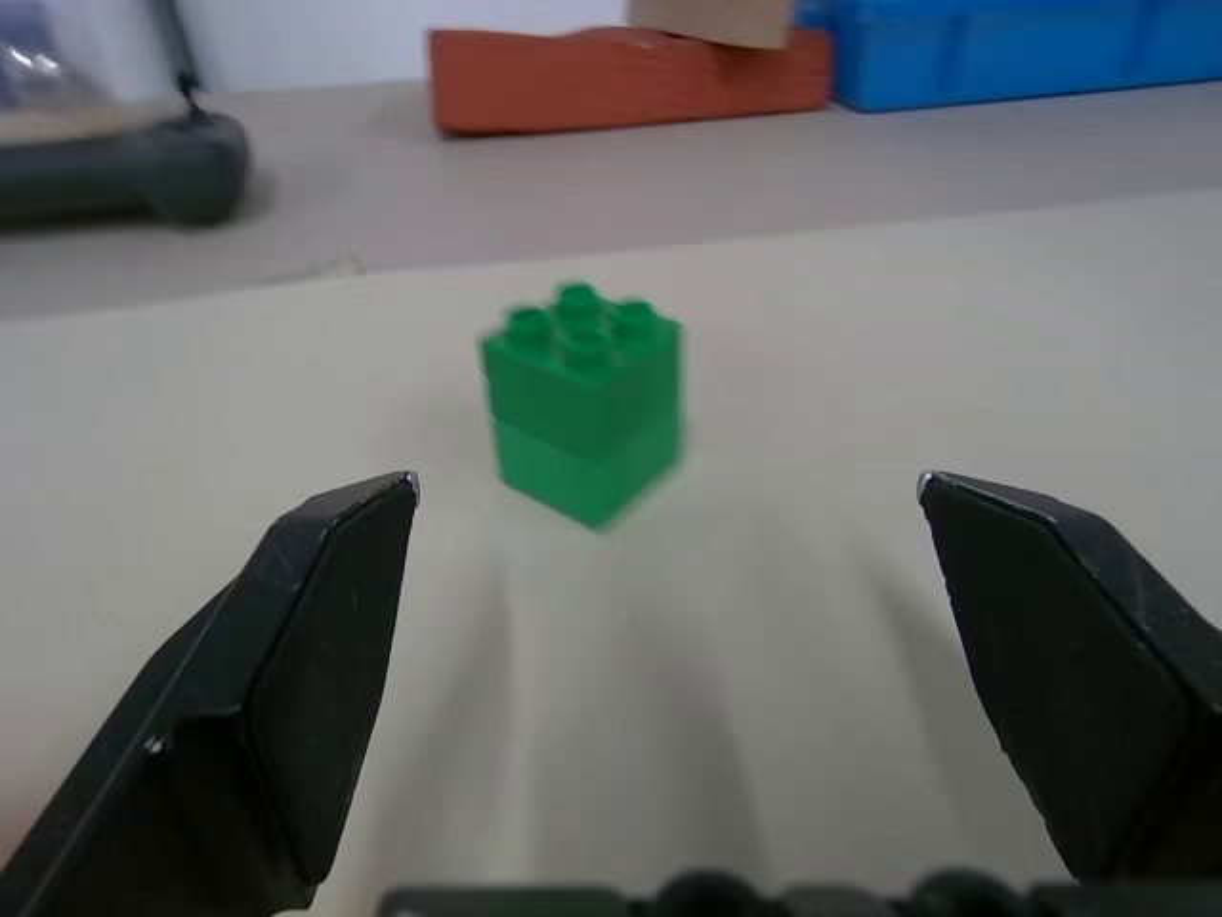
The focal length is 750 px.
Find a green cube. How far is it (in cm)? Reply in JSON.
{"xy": [579, 371], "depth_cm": 14.3}
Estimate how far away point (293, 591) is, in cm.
6.7
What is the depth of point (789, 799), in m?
0.11
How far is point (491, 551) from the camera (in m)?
0.16
